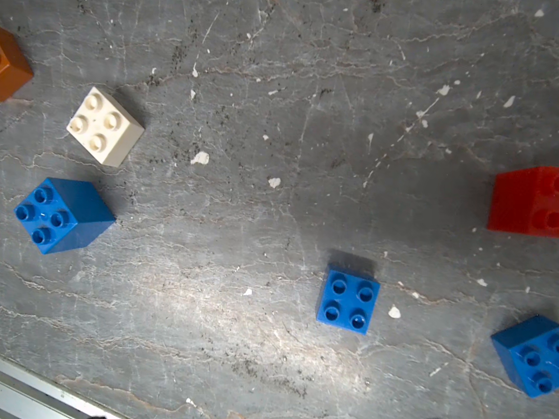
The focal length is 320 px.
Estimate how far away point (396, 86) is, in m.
0.19
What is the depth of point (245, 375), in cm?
22.7
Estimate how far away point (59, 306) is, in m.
0.24
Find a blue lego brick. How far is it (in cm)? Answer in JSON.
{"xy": [534, 347], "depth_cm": 18.3}
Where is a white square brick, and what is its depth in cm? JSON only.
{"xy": [104, 127], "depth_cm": 19.5}
